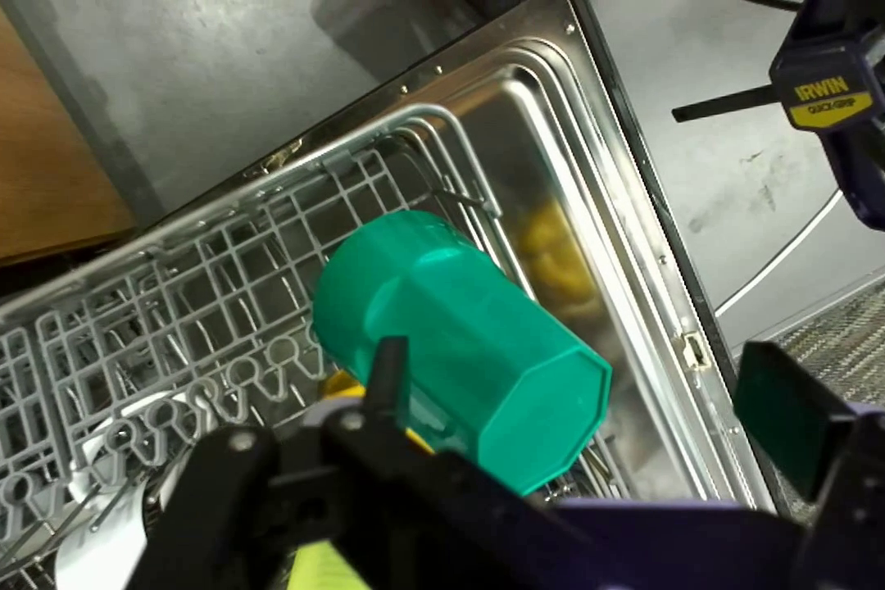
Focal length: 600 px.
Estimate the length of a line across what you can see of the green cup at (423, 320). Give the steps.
Physical size ≈ 13.2 cm
Edges: (340, 246), (576, 456)
Size in pixels = sqrt((576 - 340)^2 + (456 - 246)^2) = 316 px
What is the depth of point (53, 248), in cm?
60.2
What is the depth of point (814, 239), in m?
1.148
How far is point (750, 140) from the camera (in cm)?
108.8
